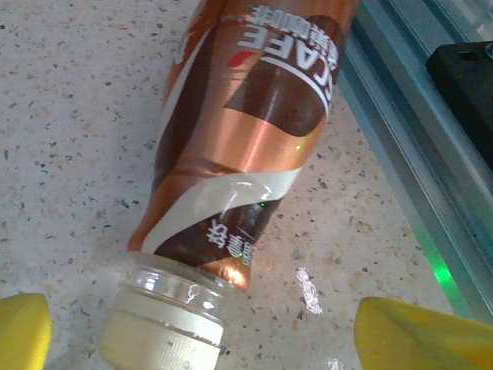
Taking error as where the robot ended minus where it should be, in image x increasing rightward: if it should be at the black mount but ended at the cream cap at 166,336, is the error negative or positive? Negative.
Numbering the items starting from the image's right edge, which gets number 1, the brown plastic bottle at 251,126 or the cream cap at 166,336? The brown plastic bottle.
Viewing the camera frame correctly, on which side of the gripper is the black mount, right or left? Right.
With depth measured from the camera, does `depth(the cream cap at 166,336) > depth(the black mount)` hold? No.
